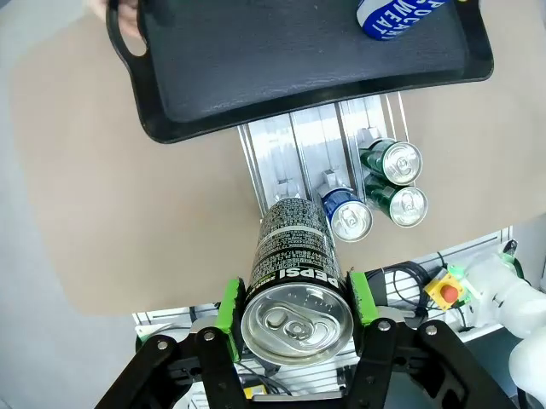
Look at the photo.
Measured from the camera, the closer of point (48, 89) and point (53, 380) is point (48, 89).
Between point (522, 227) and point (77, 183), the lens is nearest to point (77, 183).
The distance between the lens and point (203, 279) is 54.9 centimeters.
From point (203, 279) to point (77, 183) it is 30.7 centimeters.
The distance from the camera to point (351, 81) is 43.3 centimeters.
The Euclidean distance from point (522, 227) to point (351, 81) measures 167.3 centimeters.
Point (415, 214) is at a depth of 36.5 centimeters.
